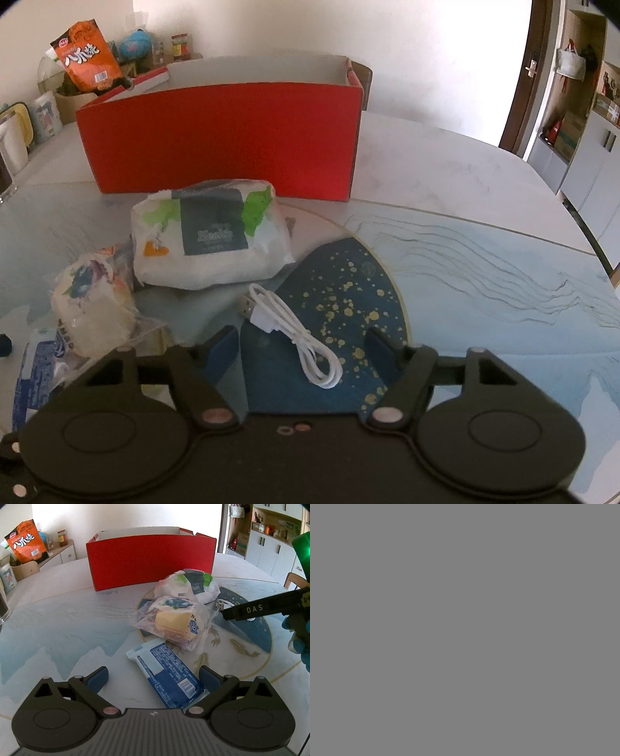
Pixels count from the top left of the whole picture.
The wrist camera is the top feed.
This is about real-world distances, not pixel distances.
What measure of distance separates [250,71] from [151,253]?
1.035 feet

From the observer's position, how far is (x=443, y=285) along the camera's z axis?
0.649ft

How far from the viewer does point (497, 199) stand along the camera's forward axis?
0.941ft

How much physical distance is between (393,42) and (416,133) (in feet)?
2.334

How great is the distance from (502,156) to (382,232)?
14.24 inches

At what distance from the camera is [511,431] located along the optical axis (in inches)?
1.67

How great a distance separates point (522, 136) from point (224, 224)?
313.7cm

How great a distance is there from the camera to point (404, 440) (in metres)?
0.048

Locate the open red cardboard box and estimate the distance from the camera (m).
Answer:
(221, 136), 0.214 m

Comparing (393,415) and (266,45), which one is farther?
(266,45)

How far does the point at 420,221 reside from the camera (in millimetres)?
247

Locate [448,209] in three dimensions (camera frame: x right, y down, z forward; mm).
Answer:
(146, -57, 263)

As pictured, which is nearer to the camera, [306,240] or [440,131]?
[306,240]

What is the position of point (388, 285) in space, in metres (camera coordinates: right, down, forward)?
(0.059, 0.013, 0.196)

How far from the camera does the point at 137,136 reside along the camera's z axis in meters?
0.213

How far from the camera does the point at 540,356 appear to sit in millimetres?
154

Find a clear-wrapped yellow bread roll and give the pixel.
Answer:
(93, 314)

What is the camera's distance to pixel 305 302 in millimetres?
184

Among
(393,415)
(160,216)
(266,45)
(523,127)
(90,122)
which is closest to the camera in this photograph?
(393,415)

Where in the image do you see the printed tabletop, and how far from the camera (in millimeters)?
(484,279), 202 millimeters
